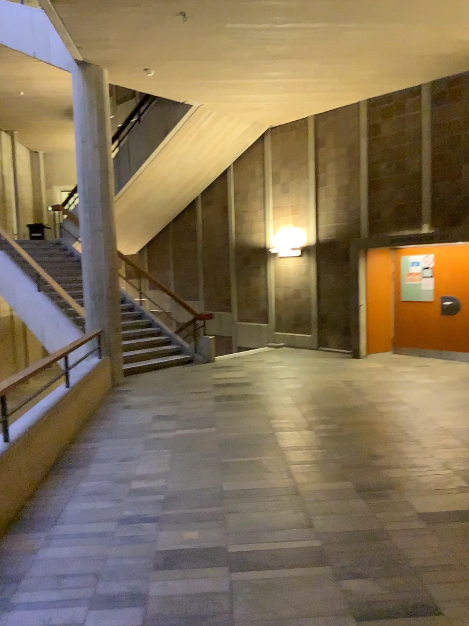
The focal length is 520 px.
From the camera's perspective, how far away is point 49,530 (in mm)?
3488

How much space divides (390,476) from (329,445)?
0.73m

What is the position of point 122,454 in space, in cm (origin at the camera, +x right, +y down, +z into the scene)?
(-103, 138, 481)

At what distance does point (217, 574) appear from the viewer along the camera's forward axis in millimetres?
2957

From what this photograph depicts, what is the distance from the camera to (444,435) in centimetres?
470

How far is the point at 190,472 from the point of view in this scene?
173 inches

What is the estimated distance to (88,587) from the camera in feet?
9.48

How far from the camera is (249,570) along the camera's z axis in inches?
118

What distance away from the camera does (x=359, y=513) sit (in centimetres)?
359

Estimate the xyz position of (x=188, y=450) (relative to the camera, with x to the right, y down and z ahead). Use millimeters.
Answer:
(-429, 1357, 4891)

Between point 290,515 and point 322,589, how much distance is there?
80cm

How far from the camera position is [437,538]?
325 centimetres

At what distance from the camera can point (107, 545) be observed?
3287 millimetres

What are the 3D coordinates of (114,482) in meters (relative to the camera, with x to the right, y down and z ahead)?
(-0.97, 1.44, 4.24)
